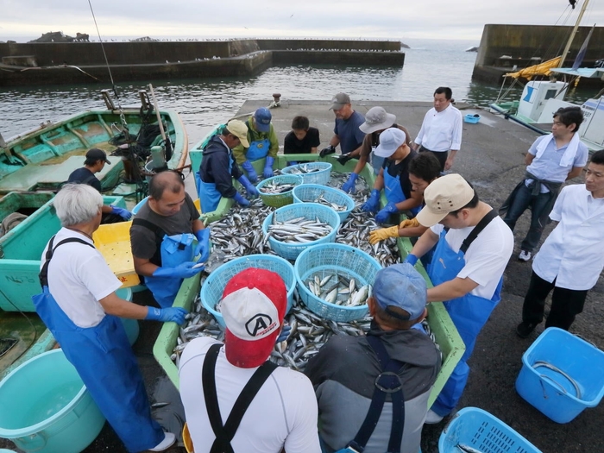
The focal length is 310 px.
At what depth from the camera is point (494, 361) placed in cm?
387

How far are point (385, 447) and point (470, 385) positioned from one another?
249 centimetres

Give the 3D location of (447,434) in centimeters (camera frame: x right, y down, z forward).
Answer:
(115, 164, 243)

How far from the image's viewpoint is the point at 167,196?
2861 millimetres

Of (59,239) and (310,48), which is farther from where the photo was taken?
(310,48)

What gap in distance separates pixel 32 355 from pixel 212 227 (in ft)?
8.11

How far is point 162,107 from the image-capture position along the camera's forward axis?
2495 cm

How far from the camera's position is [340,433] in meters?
1.76

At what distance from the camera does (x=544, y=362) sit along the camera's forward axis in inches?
136

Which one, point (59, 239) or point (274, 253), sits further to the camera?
point (274, 253)

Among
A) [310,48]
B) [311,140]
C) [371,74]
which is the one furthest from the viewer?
[310,48]

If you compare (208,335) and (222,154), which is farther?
(222,154)

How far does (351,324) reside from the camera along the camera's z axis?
2.87 meters

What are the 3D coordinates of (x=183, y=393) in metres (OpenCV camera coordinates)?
(-0.55, 0.78, 1.44)

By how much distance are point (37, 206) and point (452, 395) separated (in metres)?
7.59

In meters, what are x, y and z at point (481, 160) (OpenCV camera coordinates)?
(5.99, -2.20, 10.32)

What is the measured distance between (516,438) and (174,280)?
3.38 metres

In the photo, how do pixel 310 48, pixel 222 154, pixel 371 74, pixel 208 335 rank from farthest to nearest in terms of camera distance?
pixel 310 48 > pixel 371 74 > pixel 222 154 > pixel 208 335

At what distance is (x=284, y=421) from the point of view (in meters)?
1.37

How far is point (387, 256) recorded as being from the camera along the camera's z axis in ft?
12.4

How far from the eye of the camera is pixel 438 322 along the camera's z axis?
2.78m

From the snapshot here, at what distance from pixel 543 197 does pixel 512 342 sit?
2.46m

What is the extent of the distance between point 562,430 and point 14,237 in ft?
23.6
